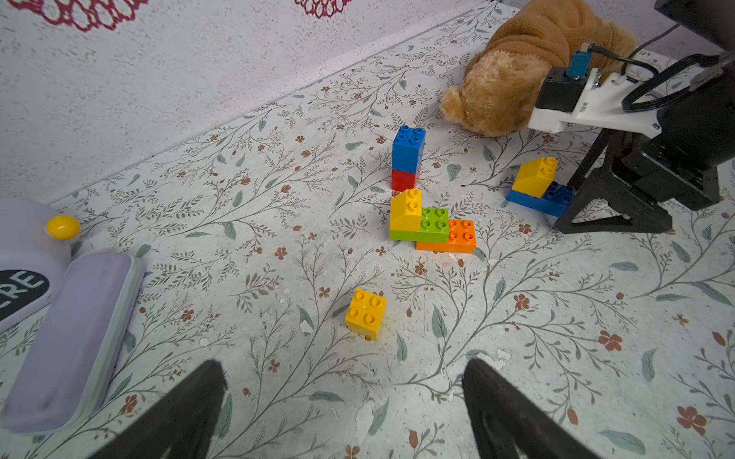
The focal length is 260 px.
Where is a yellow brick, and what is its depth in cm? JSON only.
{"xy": [537, 173], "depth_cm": 28.5}
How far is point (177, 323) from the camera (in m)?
0.300
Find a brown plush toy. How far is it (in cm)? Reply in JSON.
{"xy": [534, 43], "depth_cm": 32.4}
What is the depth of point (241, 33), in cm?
45.1
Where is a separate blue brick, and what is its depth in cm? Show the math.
Pixel: (409, 137)
Edge pixels: (392, 147), (422, 151)
Apparent size = √((422 - 392)² + (151 - 147)²) = 30 px
Real size ≈ 3.5 cm
Depth = focal length × real size / apparent size = 260 × 3.5 / 30 = 30.3 cm
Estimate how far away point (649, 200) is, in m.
0.212
